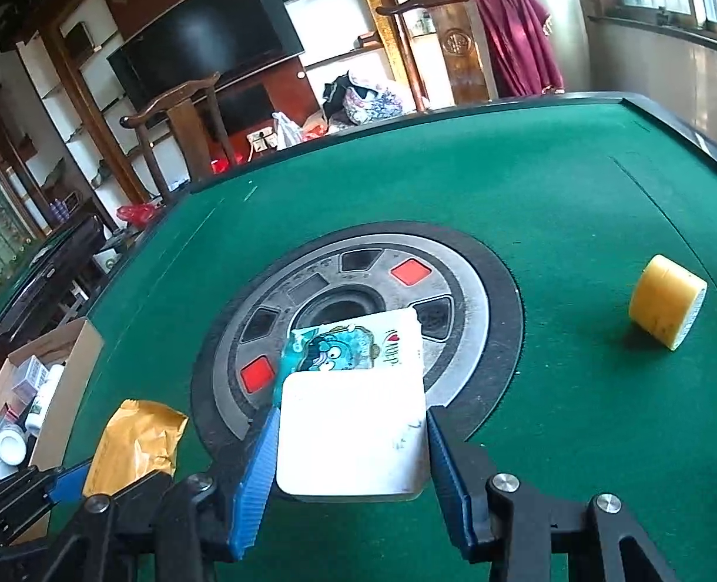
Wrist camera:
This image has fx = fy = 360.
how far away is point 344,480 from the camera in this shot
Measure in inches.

4.0

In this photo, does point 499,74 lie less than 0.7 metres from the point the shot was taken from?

no

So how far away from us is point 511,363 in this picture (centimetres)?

17.5

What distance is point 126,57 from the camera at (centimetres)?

166.5

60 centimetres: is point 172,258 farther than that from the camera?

no

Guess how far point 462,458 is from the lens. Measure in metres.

0.085

